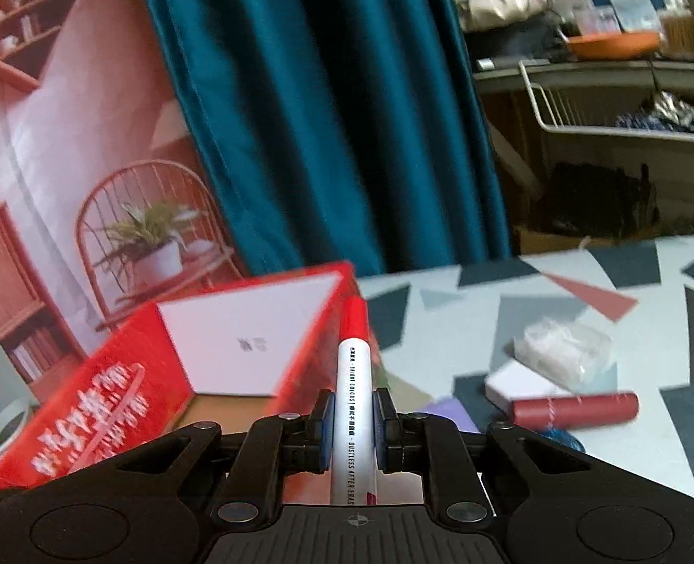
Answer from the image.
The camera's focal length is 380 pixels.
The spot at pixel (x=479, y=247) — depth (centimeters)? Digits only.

69.1

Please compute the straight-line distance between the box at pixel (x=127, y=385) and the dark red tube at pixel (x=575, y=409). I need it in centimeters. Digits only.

38.6

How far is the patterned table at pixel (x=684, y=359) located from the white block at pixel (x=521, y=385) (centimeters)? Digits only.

16.9

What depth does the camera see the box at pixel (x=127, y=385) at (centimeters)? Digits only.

32.5

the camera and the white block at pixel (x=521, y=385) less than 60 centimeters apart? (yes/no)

Yes

